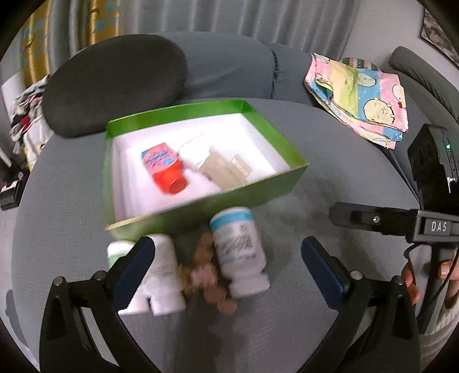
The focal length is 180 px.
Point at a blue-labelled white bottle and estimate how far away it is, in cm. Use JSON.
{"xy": [239, 252], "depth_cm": 14.7}
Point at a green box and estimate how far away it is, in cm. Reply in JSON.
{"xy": [257, 184], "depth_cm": 18.0}
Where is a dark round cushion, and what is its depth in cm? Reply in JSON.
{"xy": [115, 83], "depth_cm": 23.5}
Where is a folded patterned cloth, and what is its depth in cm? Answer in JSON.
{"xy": [359, 95], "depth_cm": 51.3}
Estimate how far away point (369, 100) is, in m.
0.488
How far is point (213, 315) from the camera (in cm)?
14.1
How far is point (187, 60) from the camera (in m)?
0.364
